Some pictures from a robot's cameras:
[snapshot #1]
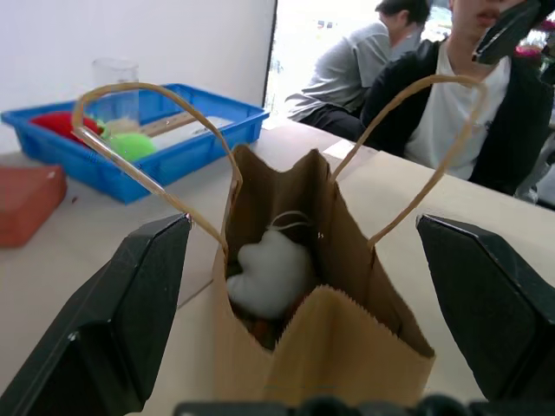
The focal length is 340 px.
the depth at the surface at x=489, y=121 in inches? 35.5
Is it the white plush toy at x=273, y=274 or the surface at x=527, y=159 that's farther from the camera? surface at x=527, y=159
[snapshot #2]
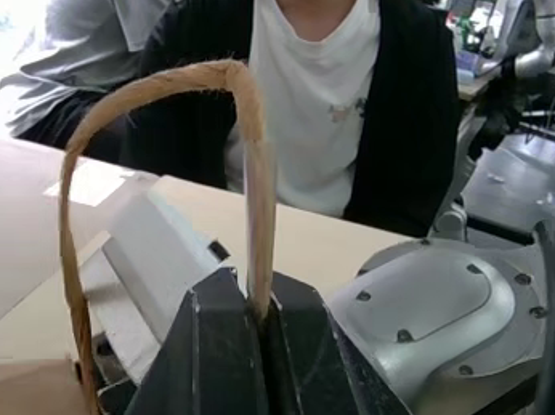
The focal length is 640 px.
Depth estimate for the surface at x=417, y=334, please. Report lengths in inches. 8.2
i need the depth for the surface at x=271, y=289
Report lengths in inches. 3.2
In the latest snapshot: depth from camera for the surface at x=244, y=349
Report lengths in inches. 2.7
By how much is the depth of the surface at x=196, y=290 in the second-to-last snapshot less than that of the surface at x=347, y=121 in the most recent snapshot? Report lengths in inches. 25.8
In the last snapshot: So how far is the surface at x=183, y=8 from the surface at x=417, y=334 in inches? 32.5
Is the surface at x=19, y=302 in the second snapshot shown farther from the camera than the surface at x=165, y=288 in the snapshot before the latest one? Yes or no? yes
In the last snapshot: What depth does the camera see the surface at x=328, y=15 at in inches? 37.5
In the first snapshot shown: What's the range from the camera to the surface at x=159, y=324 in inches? 3.0
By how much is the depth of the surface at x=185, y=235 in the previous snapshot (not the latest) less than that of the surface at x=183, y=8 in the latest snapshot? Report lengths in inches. 33.1
